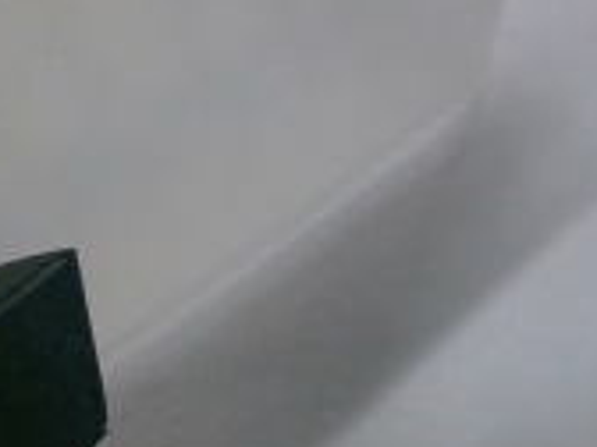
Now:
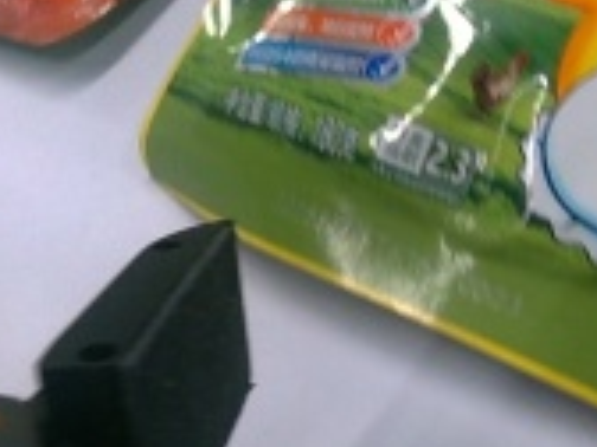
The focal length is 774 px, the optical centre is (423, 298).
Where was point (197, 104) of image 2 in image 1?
out of view
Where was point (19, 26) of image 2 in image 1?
out of view
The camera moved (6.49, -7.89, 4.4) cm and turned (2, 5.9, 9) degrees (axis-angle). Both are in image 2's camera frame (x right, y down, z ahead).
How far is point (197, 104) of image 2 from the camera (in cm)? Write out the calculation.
Same point in image 1: out of view, so can't triangulate
Estimated depth ~ 16.6 cm
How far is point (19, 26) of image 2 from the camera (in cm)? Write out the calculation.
Same point in image 1: out of view, so can't triangulate
Estimated depth ~ 19.3 cm
